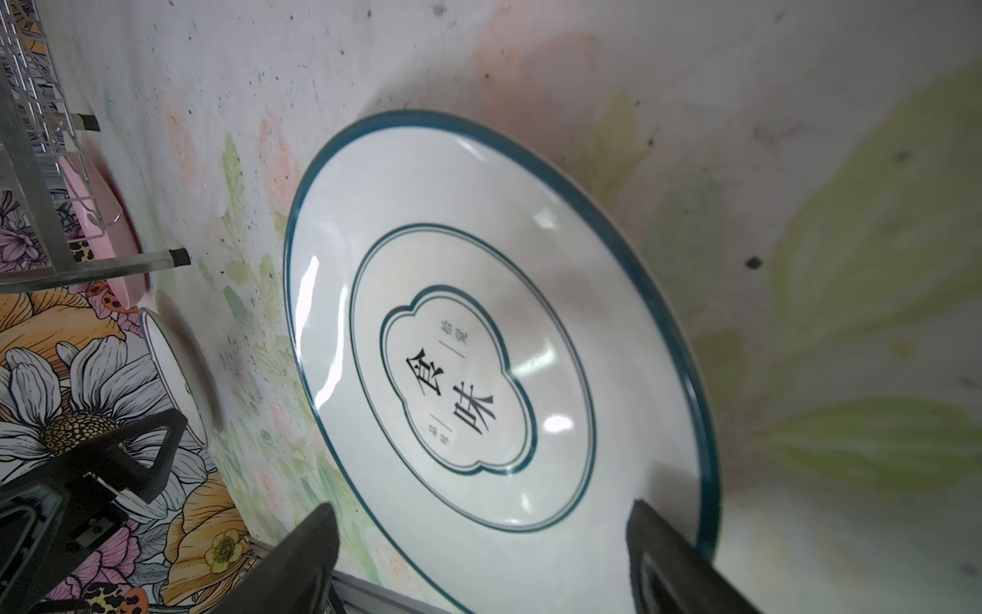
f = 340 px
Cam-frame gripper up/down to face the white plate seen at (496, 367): Up.
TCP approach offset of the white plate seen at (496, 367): 4.6 centimeters.
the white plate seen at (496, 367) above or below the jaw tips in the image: Above.
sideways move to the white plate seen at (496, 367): Right by 0.7 centimeters.
